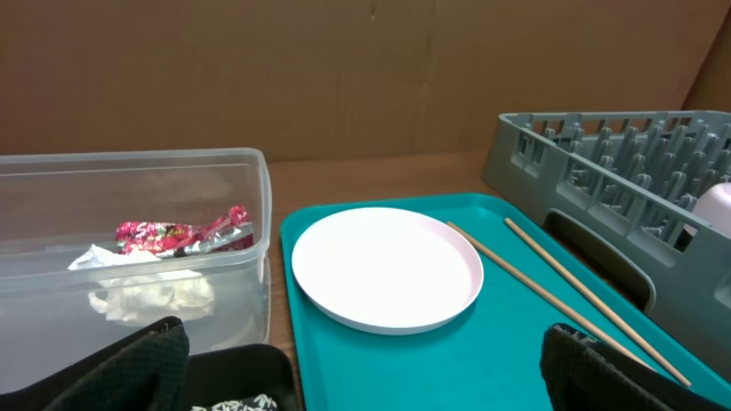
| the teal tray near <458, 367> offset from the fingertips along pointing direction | 0.13 m. |
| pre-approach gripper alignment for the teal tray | Right by 0.07 m, then down by 0.17 m. |
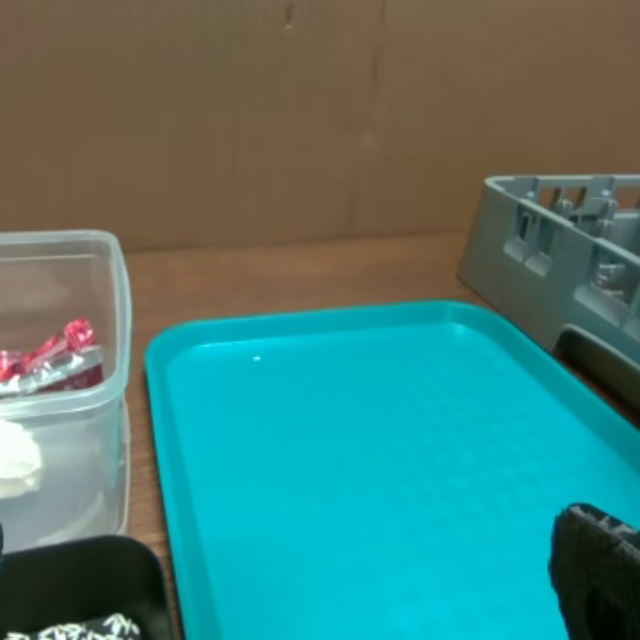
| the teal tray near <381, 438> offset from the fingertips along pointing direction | 0.23 m. |
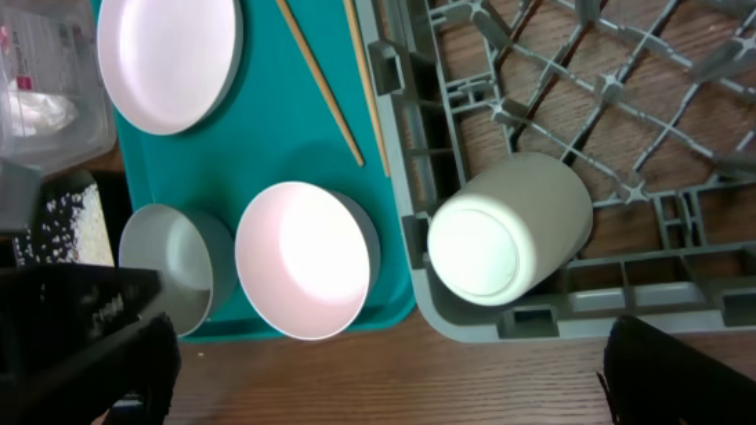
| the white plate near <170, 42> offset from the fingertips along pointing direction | 0.38 m. |
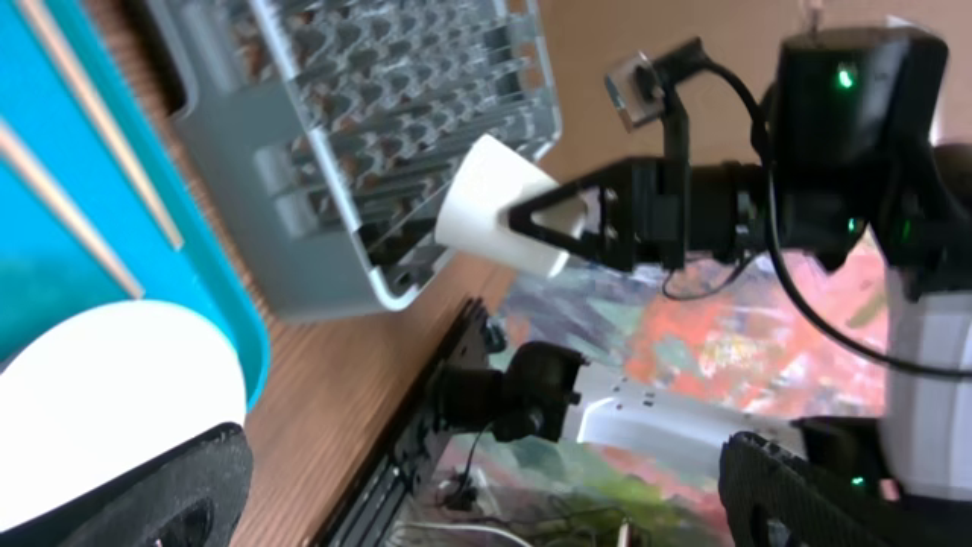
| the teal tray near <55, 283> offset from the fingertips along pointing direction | 0.15 m. |
